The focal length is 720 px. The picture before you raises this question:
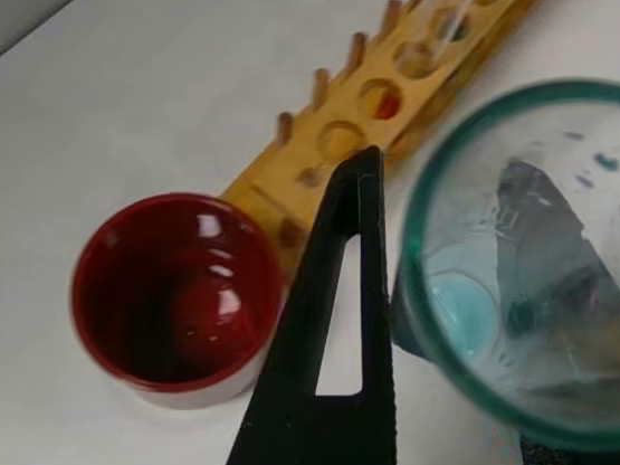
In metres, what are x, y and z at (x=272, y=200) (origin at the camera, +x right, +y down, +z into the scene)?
(-0.015, -0.014, 0.311)

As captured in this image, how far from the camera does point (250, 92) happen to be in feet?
1.400

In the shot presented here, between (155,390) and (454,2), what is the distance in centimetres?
23.0

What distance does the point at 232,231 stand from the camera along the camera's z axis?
31.7 cm

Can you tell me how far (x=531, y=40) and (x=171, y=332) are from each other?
28.9 centimetres

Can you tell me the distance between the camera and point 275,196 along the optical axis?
0.309 metres

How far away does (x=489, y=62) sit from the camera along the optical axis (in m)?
0.448

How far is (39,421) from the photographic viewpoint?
35.7cm

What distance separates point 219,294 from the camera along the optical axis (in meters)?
0.371

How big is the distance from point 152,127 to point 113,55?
0.054 meters

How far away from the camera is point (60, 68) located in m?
0.423

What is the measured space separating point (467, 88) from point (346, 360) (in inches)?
7.25

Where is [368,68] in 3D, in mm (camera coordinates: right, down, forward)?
(28, -77, 334)

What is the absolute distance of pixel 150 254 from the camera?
0.341 m

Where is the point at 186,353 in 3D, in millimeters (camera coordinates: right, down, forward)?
(-60, 59, 366)

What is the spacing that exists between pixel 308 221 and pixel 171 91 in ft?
0.526

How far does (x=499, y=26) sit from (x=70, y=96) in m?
0.260

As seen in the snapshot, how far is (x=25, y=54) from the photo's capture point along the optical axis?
425 mm
